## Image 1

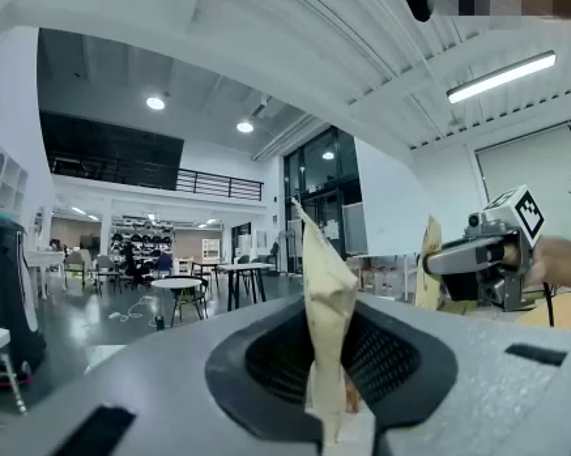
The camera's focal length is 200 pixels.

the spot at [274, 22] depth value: 1.06 m
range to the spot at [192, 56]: 1.14 m
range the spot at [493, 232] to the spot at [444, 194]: 3.69 m
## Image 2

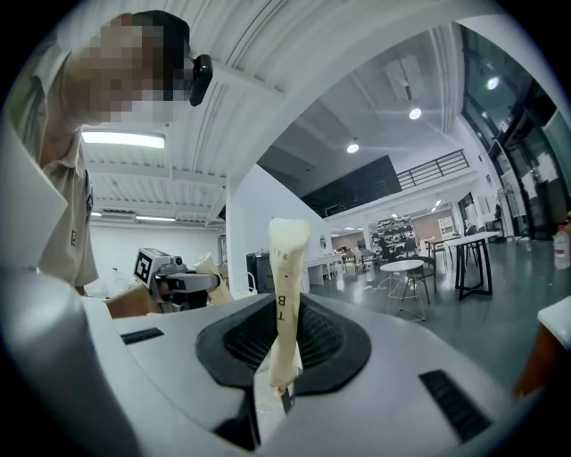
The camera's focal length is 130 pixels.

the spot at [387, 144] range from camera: 5.01 m
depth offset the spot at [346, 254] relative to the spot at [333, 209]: -2.79 m
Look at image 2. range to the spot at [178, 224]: 4.11 m
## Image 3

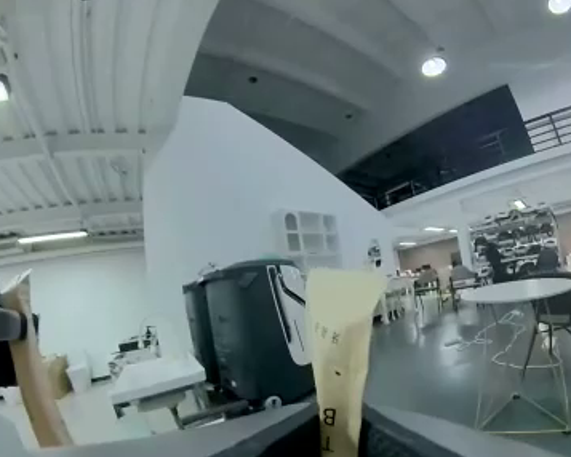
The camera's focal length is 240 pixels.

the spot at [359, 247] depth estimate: 4.13 m
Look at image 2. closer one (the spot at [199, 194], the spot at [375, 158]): the spot at [199, 194]
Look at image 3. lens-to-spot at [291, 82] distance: 6.14 m
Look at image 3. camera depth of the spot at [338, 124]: 7.81 m
